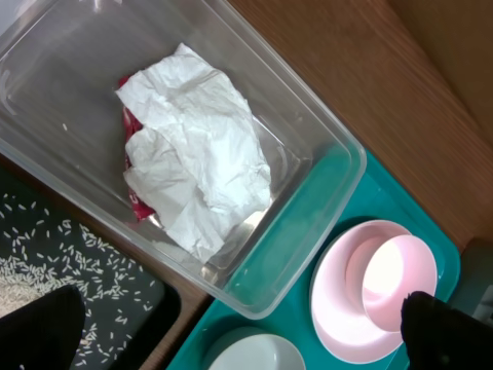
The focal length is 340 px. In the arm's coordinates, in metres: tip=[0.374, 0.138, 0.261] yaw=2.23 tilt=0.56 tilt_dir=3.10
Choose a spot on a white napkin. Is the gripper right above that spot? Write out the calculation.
White napkin: at (198, 174)
Going straight down, the gripper lands at: (152, 213)
Error right in the picture ≈ 0.040 m
Error up in the picture ≈ 0.036 m
Picture right, in the arm's axes = (cos(yaw), sin(yaw)) = (cos(2.23), sin(2.23)) = (-0.612, 0.790)
Picture up, in the arm's axes = (-sin(yaw), cos(yaw)) = (-0.790, -0.612)
Move = error right · picture right + error up · picture up = 0.040 · (-0.612, 0.790) + 0.036 · (-0.790, -0.612) = (-0.053, 0.010) m
Target = tip + move = (0.374, 0.138) + (-0.053, 0.010) = (0.321, 0.148) m
Distance to move = √((-0.053)² + 0.010²) = 0.054 m
Lined up (within 0.02 m)? 0.054 ≥ 0.02, so no
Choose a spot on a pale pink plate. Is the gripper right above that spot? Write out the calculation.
Pale pink plate: at (358, 343)
Going straight down, the gripper lands at: (152, 213)
Error right in the picture ≈ 0.271 m
Error up in the picture ≈ -0.189 m
Picture right, in the arm's axes = (cos(yaw), sin(yaw)) = (cos(2.23), sin(2.23)) = (-0.612, 0.790)
Picture up, in the arm's axes = (-sin(yaw), cos(yaw)) = (-0.790, -0.612)
Move = error right · picture right + error up · picture up = 0.271 · (-0.612, 0.790) + (-0.189) · (-0.790, -0.612) = (-0.017, 0.330) m
Target = tip + move = (0.374, 0.138) + (-0.017, 0.330) = (0.357, 0.468) m
Distance to move = √((-0.017)² + 0.330²) = 0.330 m
Lined up (within 0.02 m)? 0.330 ≥ 0.02, so no
